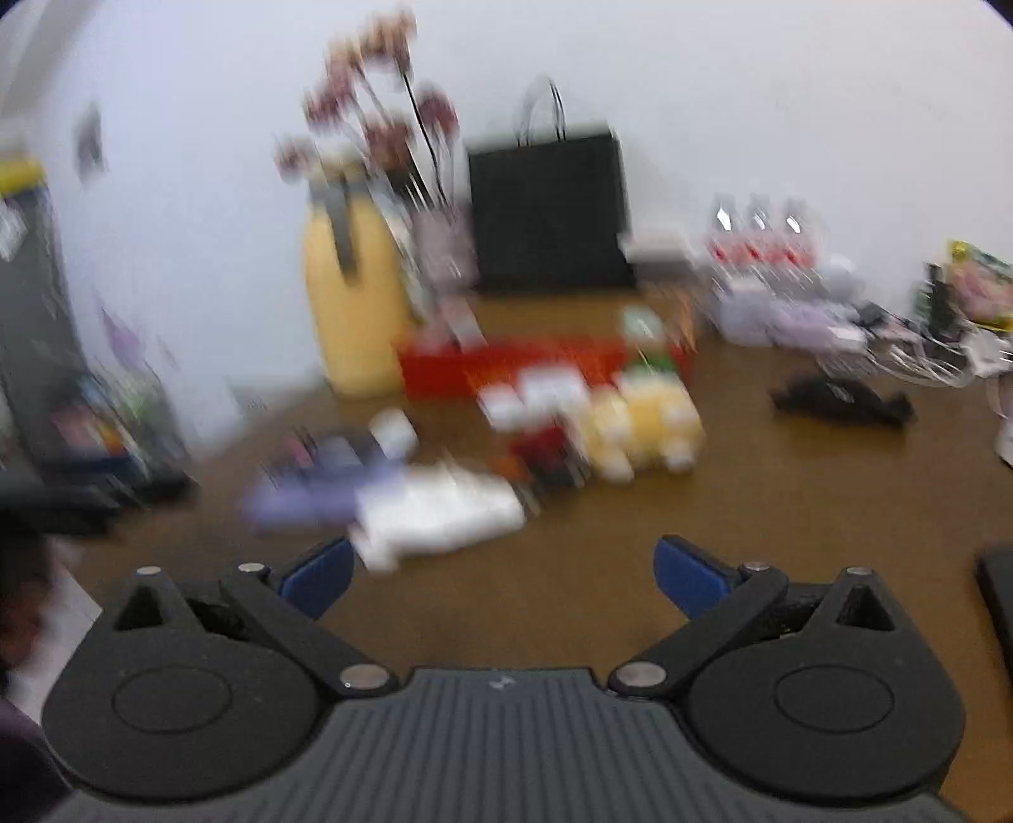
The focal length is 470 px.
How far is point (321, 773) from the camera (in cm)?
3.7
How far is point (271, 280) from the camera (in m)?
1.088
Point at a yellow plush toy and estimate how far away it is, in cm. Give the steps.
Position in the image: (638, 424)
Endpoints: (571, 438), (698, 414)
Size in the image = sqrt((698 - 571)^2 + (438 - 414)^2) = 129 px
Real size ≈ 10.1 cm
Distance from the camera = focal length * real size / size in the image = 470 * 10.1 / 129 = 36.8 cm
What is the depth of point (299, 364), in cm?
117.8
